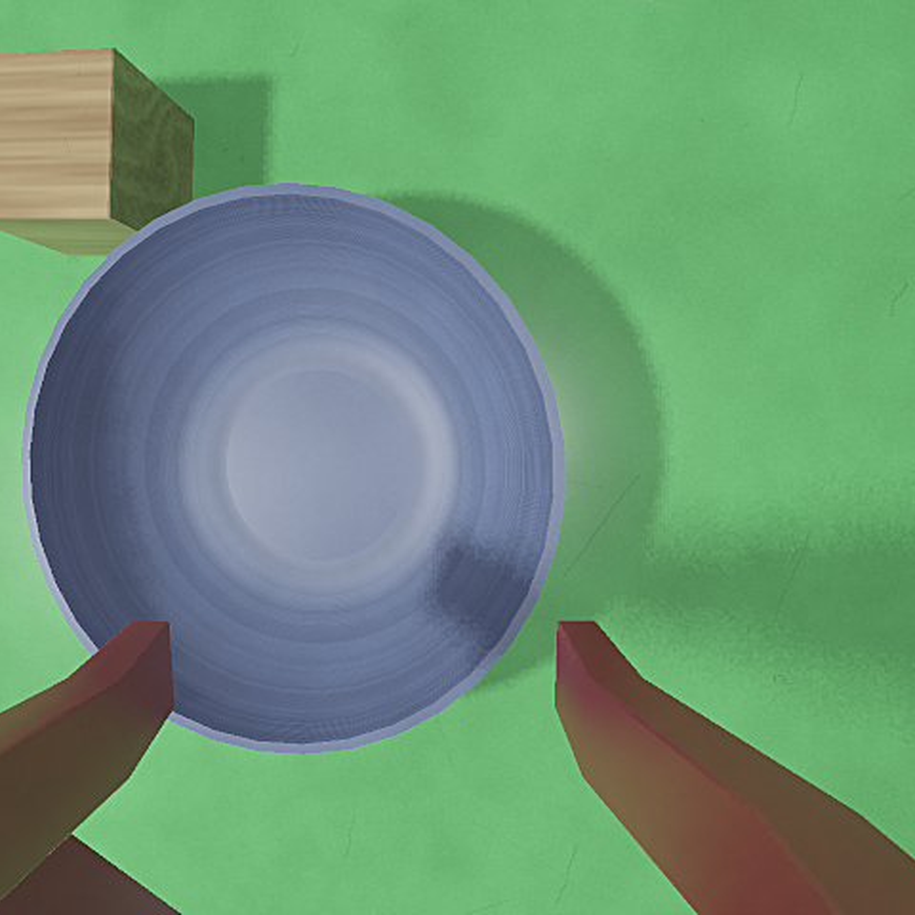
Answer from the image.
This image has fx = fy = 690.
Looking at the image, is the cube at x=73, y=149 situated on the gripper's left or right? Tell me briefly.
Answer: Left!
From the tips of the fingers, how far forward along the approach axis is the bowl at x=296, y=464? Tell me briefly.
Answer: Estimated 8.7 cm.
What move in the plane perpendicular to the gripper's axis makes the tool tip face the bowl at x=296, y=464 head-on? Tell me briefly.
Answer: You'd go 2.8 cm to the left and 2.9 cm up.
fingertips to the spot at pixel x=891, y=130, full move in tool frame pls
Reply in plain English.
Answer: About 14.9 cm to the right, 13.0 cm up and 7.1 cm forward.
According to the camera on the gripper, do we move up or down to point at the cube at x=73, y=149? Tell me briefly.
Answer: Looks like up.
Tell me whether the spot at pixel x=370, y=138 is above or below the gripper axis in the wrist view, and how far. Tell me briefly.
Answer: Go 13.5 cm up.
